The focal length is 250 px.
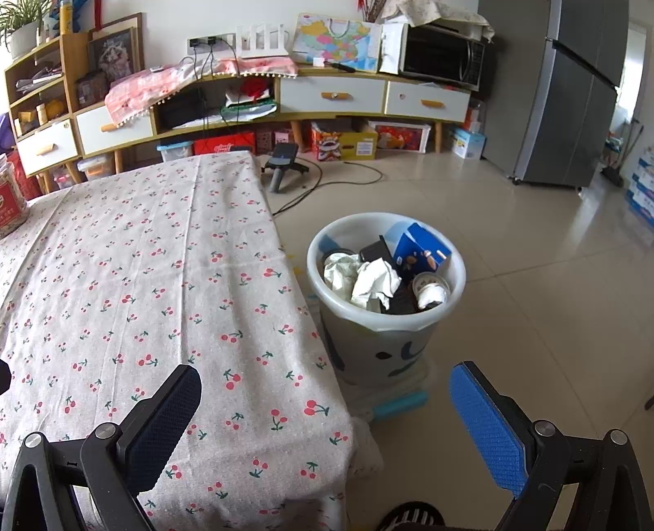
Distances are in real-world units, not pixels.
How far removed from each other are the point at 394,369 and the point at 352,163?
109.1cm

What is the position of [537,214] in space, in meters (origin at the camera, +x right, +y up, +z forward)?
(1.053, 0.289, 1.121)

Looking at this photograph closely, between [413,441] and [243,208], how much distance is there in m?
0.472

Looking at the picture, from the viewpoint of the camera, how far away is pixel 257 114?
3.463 ft

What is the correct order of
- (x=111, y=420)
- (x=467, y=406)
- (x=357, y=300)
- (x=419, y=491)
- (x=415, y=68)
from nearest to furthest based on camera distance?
(x=467, y=406) < (x=111, y=420) < (x=357, y=300) < (x=419, y=491) < (x=415, y=68)

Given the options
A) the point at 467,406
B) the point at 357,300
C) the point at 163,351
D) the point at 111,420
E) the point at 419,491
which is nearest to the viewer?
the point at 467,406

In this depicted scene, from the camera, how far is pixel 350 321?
0.281 meters

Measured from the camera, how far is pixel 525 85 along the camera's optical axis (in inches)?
36.95

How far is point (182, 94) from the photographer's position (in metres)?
0.952

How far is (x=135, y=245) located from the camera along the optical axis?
298mm

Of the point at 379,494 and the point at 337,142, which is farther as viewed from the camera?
the point at 337,142

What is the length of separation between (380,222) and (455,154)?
1.502 metres

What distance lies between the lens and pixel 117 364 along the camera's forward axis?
0.184 meters

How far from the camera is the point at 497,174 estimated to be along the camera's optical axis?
143.8 cm

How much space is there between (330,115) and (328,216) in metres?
0.588

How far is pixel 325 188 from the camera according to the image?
1039 millimetres

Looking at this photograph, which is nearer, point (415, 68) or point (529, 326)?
point (529, 326)

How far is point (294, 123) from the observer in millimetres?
1196

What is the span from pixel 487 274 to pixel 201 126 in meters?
1.248

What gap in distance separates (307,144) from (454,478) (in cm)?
141.9

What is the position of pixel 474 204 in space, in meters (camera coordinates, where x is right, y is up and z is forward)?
(0.643, 0.297, 1.096)

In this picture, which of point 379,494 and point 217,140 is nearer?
point 379,494

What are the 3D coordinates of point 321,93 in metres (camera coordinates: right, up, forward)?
(-0.016, 0.777, 1.069)
